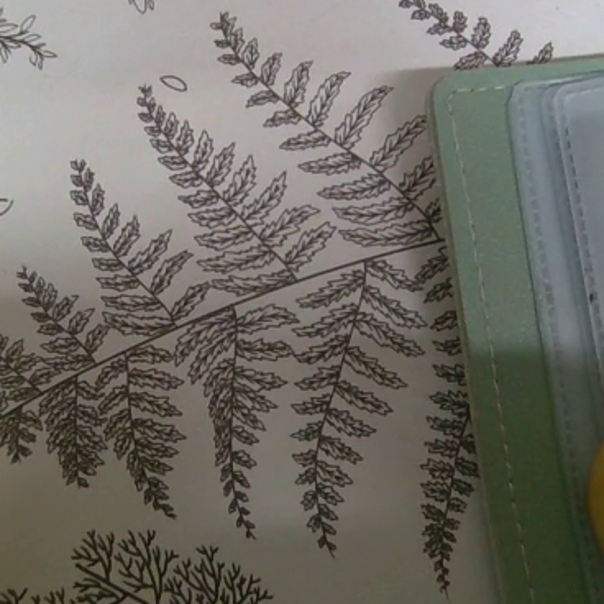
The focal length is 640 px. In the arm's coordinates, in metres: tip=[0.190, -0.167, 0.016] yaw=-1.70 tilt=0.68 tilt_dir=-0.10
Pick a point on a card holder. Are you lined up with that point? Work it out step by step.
Card holder: pixel (483, 338)
Going straight down, the gripper lands at: (291, 468)
Error right in the picture: about 0.030 m
Error up in the picture: about 0.019 m
Picture right, in the arm's axes = (cos(yaw), sin(yaw)) = (cos(-1.70), sin(-1.70)) = (-0.129, -0.992)
Picture up, in the arm's axes = (-sin(yaw), cos(yaw)) = (0.992, -0.129)
Move = error right * picture right + error up * picture up = 0.030 * (-0.129, -0.992) + 0.019 * (0.992, -0.129) = (0.015, -0.032) m
Target = tip + move = (0.190, -0.167) + (0.015, -0.032) = (0.205, -0.199) m
Length of the move = sqrt(0.015^2 + (-0.032)^2) = 0.035 m
Lined up (within 0.02 m)? 0.035 >= 0.02, so no
